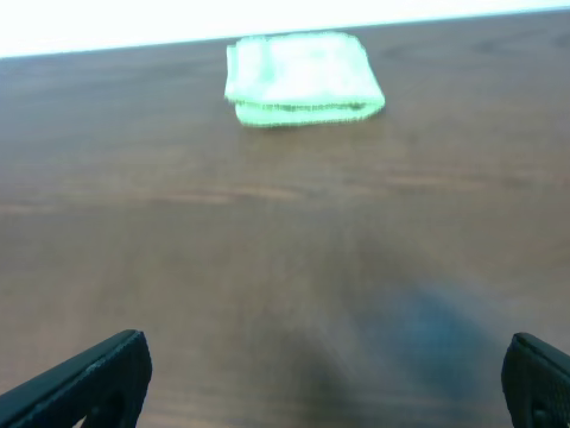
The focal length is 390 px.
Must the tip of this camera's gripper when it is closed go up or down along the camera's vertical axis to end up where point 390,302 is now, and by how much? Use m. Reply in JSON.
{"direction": "down", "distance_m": 0.022}

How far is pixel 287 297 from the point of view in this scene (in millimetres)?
255

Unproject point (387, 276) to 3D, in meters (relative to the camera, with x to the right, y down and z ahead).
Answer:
(0.069, 0.042, 0.252)

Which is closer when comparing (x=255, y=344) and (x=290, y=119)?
(x=255, y=344)

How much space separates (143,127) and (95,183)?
0.297ft

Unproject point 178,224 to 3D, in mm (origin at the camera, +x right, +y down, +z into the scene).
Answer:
(-85, 8, 321)

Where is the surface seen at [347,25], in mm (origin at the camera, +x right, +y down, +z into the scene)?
(92, -276, 557)

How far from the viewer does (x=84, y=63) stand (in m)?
0.59

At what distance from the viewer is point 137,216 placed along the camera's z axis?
33.5 centimetres

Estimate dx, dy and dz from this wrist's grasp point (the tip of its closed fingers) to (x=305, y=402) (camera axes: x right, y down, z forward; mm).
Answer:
(3, 68, 113)

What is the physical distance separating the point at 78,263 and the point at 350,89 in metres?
0.28

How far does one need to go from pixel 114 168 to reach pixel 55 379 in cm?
34.9

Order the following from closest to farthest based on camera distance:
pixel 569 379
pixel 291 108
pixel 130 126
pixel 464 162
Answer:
pixel 569 379 < pixel 464 162 < pixel 291 108 < pixel 130 126

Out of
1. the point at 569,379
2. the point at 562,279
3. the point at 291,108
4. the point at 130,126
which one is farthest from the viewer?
the point at 130,126

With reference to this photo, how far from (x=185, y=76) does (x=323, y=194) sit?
297mm

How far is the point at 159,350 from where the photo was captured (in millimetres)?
246

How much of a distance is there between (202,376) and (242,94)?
253 mm

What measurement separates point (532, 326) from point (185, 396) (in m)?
0.20

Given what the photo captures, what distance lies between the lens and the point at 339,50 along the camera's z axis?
40.5 centimetres

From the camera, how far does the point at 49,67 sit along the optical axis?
60.2 centimetres

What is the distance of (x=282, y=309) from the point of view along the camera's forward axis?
9.84 inches

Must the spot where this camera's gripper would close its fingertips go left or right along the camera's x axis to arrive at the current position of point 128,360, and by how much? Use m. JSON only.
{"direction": "left", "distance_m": 0.044}

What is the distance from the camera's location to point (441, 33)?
1.610 ft

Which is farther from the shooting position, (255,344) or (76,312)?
(76,312)

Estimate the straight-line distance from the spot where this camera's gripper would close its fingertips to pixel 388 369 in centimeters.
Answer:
13.7

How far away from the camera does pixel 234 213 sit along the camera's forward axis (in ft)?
1.04

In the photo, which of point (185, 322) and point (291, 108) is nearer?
point (185, 322)
